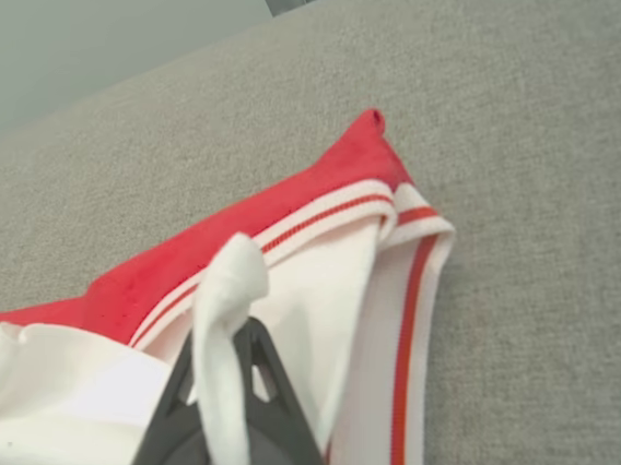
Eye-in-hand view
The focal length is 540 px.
Which sits in front relative to the camera, the surface at (35,218) or the surface at (397,210)?
surface at (397,210)
I wonder if the surface at (110,13) is further away from the camera than the surface at (480,436). Yes or no?
yes
From the camera, how far is the surface at (512,96) in mm?
206
What's the depth of the surface at (110,415) in this frame in mm?
123
Need depth of the surface at (570,290) from the camera. In mm, please.
150
